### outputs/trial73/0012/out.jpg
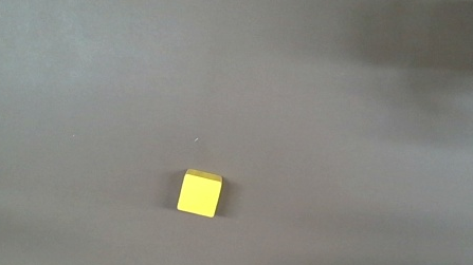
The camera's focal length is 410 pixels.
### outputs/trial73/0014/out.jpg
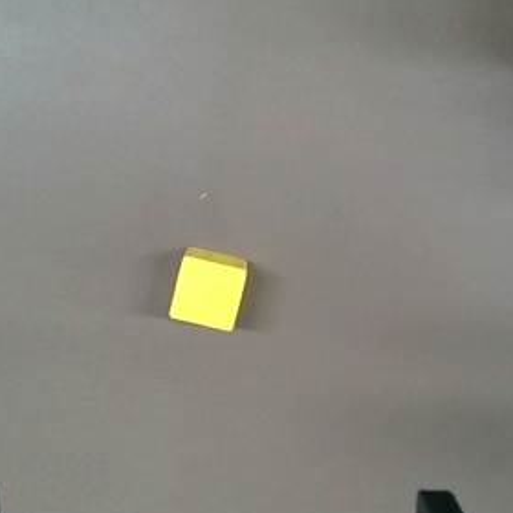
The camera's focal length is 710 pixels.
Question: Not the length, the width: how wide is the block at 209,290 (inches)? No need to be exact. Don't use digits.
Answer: Two inches

